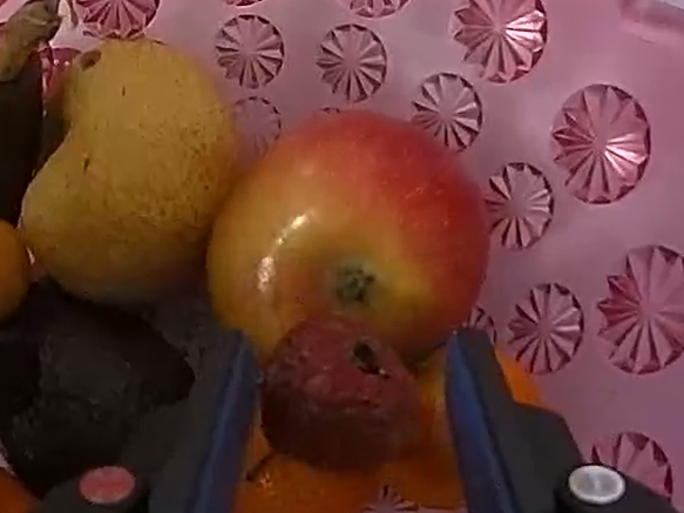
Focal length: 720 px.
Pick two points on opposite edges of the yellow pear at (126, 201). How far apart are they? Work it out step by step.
Real size ≈ 6.8 cm
Edges: (92, 299), (180, 51)
Size in pixels = sqrt((180 - 92)^2 + (299 - 51)^2) = 263 px
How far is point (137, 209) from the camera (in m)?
0.16
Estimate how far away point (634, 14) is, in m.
0.16
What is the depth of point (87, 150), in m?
0.17
